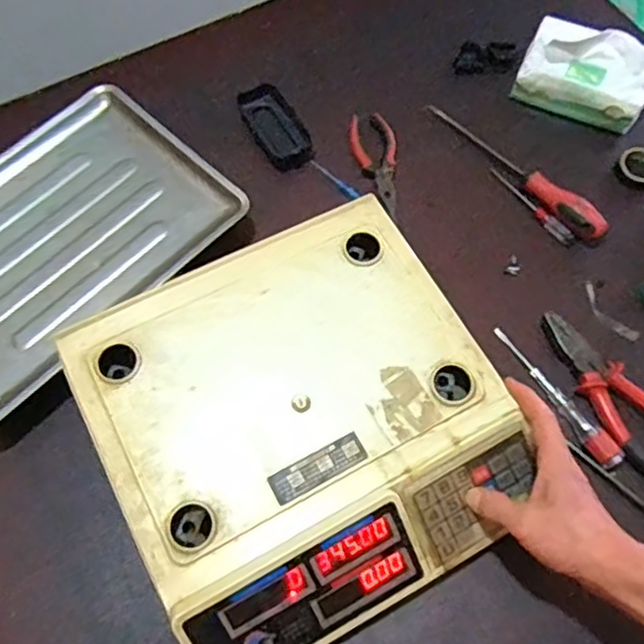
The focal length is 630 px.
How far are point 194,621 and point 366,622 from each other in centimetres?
14.3

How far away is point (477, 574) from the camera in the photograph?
0.545 m

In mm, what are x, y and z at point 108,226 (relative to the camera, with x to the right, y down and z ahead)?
(-224, -100, 664)

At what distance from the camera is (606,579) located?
42.8 cm

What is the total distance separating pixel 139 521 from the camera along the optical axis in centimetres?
49.0

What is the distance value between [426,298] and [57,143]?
17.87 inches

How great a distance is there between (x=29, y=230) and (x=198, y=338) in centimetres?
26.2

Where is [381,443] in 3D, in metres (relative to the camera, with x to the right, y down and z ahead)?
(0.048, 0.099, 0.516)

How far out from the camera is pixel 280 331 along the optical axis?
554 mm

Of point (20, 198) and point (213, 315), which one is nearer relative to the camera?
point (213, 315)

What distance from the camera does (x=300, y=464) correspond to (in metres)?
0.508

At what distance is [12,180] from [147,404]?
0.351 meters

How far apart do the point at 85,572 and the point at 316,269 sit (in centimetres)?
33.9

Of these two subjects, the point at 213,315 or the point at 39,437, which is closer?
the point at 213,315

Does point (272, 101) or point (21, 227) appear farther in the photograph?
point (272, 101)

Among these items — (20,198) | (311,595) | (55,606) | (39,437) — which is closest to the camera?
(311,595)

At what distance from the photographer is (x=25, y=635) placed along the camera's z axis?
0.530 meters

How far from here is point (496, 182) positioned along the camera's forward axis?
2.376ft

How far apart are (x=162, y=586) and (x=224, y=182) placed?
0.399m

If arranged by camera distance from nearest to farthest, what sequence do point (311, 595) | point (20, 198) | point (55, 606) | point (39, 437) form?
point (311, 595) → point (55, 606) → point (39, 437) → point (20, 198)

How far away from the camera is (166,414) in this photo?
0.517 m

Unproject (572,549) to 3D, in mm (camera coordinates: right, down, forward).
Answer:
(173, 157, 439)

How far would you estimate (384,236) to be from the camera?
593 mm
